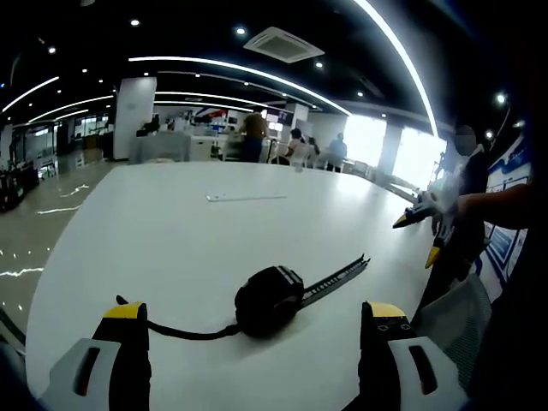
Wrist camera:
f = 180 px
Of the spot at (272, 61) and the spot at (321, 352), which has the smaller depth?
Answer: The spot at (321, 352).
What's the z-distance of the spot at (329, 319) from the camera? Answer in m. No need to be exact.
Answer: 0.2 m.
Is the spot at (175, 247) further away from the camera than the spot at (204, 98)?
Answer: No.
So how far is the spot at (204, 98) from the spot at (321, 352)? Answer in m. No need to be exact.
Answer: 6.7 m.
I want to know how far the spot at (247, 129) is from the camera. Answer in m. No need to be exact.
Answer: 3.2 m.
